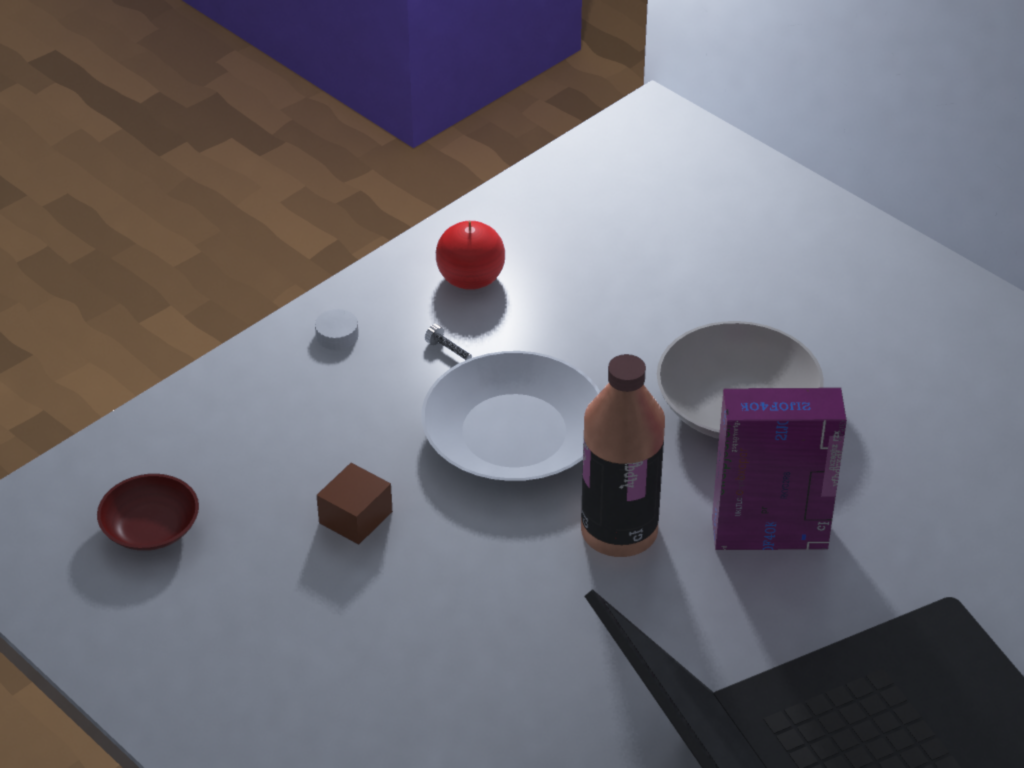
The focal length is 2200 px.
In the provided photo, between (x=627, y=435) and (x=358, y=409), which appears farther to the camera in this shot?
(x=358, y=409)

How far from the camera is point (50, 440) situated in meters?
2.850

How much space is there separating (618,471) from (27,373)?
1376mm

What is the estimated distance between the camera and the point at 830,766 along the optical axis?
1679 millimetres

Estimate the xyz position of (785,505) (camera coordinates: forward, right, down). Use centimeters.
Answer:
(181.9, 22.7, 10.1)

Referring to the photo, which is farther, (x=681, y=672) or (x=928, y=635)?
(x=928, y=635)

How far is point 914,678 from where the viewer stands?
1742mm

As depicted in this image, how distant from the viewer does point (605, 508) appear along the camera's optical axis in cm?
181.6

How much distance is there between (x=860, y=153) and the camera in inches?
85.31

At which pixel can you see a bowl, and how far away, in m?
(148,511), 1.886 m

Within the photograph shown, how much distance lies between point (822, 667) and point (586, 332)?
44.7 centimetres

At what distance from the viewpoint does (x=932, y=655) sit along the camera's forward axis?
1.759 meters

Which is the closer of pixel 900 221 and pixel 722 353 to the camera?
pixel 722 353

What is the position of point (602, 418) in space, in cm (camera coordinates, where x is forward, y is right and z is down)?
(176.3, 7.3, 2.8)

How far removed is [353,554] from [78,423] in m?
1.109

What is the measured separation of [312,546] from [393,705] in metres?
0.185

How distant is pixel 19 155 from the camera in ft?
10.778

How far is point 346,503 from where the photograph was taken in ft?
6.068
